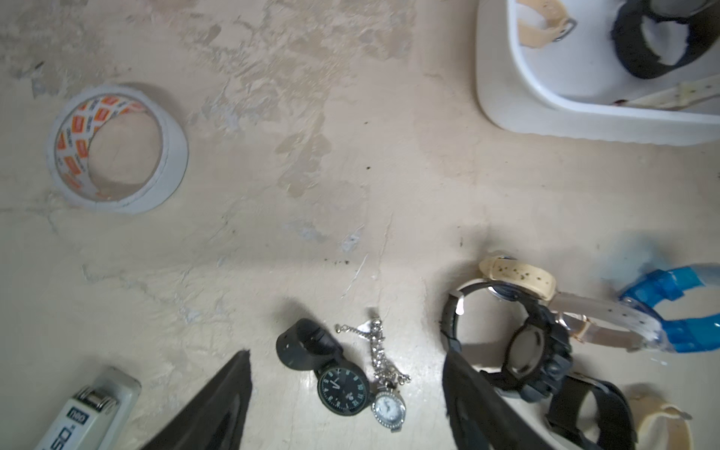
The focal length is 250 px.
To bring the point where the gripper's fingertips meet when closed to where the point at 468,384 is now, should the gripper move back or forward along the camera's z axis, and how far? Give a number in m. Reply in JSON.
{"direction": "back", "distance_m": 0.020}

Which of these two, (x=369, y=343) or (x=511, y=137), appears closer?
(x=369, y=343)

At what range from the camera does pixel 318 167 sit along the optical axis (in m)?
0.22

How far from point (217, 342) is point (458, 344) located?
188mm

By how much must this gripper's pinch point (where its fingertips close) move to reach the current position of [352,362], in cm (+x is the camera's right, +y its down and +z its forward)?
(0.4, 5.3, 9.8)

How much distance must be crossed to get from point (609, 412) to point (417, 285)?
6.80 inches

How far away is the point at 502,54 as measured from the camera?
0.580ft

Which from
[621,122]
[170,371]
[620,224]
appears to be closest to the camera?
[621,122]

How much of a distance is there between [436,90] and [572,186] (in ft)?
0.48

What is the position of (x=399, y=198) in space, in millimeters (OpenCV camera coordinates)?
(45, -16, 219)

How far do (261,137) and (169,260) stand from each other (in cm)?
12.3

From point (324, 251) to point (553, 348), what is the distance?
6.75 inches

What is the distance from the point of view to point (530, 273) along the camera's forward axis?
0.548 feet

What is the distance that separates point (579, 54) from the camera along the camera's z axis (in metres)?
0.24

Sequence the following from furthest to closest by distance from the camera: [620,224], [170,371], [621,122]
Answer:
[620,224]
[170,371]
[621,122]

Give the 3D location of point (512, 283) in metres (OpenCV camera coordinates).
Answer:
(0.121, 0.045, 0.185)

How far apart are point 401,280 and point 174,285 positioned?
18.7cm

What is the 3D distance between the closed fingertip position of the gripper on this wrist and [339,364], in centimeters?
11.0

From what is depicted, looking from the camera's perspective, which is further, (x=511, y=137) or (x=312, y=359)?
(x=511, y=137)

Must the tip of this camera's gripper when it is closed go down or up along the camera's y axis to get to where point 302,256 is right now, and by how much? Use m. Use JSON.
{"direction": "up", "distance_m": 0.021}

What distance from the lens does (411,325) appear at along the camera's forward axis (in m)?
0.21

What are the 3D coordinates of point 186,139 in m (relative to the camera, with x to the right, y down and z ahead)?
(-0.140, -0.064, 0.218)

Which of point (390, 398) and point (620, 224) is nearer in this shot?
point (390, 398)

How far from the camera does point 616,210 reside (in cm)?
22.6

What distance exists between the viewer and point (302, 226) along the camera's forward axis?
214mm

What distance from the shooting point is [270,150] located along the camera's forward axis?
220mm

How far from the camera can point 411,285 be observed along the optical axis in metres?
0.21
